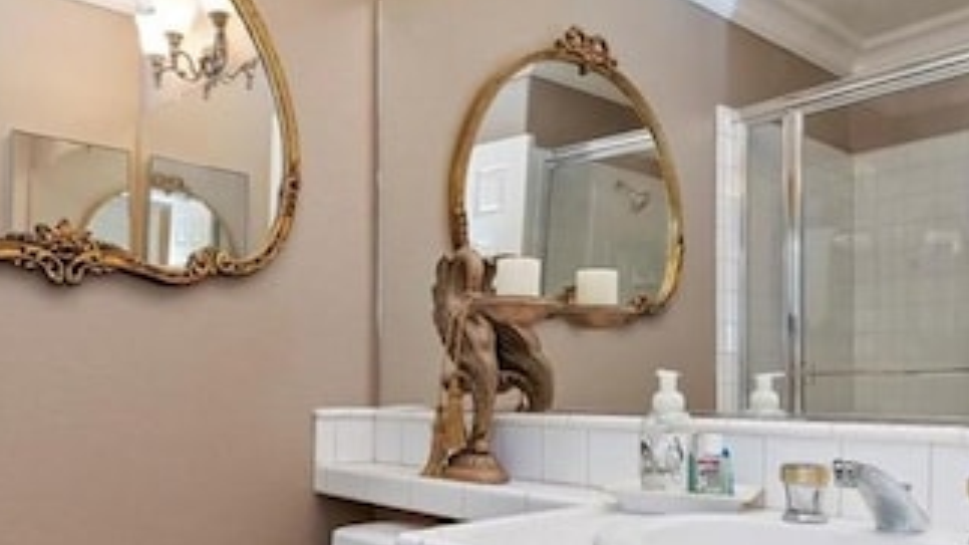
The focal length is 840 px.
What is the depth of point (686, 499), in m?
1.113
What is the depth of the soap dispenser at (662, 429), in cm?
122.0
